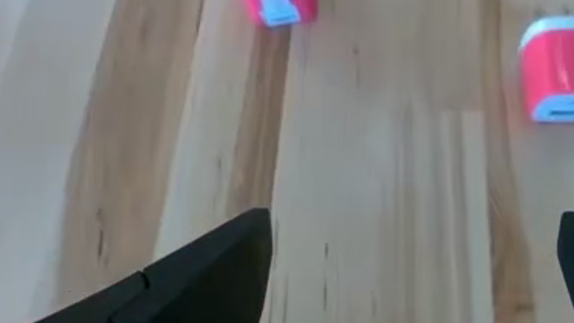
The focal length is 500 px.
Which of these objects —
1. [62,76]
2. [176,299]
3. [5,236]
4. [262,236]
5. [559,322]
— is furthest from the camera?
[62,76]

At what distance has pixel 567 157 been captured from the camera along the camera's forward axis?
0.635 ft

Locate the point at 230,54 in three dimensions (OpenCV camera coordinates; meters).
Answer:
(-0.025, -0.049, 0.237)

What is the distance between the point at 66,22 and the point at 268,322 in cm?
17.3

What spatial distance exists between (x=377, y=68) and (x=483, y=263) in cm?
9.7

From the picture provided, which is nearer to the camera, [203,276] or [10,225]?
[203,276]

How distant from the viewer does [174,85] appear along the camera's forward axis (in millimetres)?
235

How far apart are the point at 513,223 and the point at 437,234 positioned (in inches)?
1.21

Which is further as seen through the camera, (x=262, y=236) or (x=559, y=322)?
(x=559, y=322)

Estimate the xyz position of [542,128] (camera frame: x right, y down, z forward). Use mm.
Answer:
(109, -14, 200)

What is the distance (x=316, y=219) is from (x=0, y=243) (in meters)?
0.126

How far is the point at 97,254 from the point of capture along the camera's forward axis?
0.693 ft

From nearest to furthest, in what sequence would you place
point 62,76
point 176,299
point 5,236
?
point 176,299 < point 5,236 < point 62,76

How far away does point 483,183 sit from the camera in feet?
0.642

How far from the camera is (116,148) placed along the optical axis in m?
0.228

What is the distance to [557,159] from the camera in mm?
194

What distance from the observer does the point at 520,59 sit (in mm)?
213

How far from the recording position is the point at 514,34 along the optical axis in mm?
218

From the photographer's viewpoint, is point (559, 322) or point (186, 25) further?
point (186, 25)

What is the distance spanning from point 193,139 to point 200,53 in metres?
0.043

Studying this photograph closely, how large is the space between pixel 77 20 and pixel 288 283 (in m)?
0.164

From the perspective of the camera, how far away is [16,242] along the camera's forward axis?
0.219 meters

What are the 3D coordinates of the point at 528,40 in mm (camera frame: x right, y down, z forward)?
(99, -50, 192)
